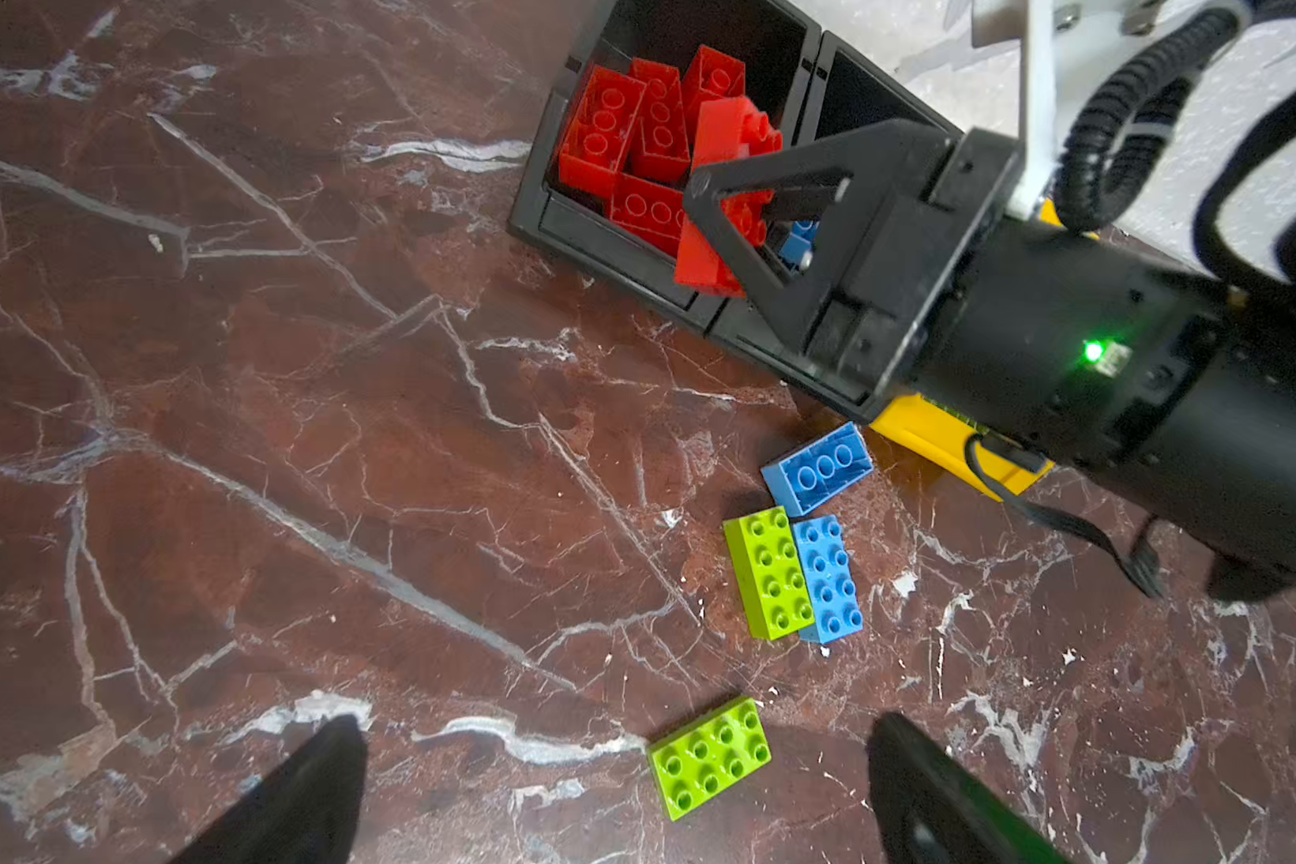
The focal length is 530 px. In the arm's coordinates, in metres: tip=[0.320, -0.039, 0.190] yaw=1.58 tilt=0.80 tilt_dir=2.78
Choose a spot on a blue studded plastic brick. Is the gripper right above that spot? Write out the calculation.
Blue studded plastic brick: pixel (817, 471)
Going straight down, the gripper lands at: (485, 653)
Error right in the image ≈ 0.186 m
Error up in the image ≈ 0.092 m
Image right, in the arm's axes = (cos(yaw), sin(yaw)) = (cos(1.58), sin(1.58)) = (-0.009, 1.000)
Image up, in the arm's axes = (-sin(yaw), cos(yaw)) = (-1.000, -0.009)
Move = error right × image right + error up × image up = 0.186 × (-0.009, 1.000) + 0.092 × (-1.000, -0.009) = (-0.094, 0.185) m
Target = tip + move = (0.320, -0.039) + (-0.094, 0.185) = (0.226, 0.146) m
Distance to move = √((-0.094)² + 0.185²) = 0.208 m
Lined up (within 0.02 m)? 0.208 ≥ 0.02, so no
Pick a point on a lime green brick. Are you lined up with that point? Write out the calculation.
Lime green brick: pixel (717, 750)
Going straight down, the gripper lands at: (485, 653)
Error right in the image ≈ 0.120 m
Error up in the image ≈ -0.048 m
Image right, in the arm's axes = (cos(yaw), sin(yaw)) = (cos(1.58), sin(1.58)) = (-0.009, 1.000)
Image up, in the arm's axes = (-sin(yaw), cos(yaw)) = (-1.000, -0.009)
Move = error right × image right + error up × image up = 0.120 × (-0.009, 1.000) + (-0.048) × (-1.000, -0.009) = (0.047, 0.120) m
Target = tip + move = (0.320, -0.039) + (0.047, 0.120) = (0.367, 0.081) m
Distance to move = √(0.047² + 0.120²) = 0.129 m
Lined up (within 0.02 m)? 0.129 ≥ 0.02, so no
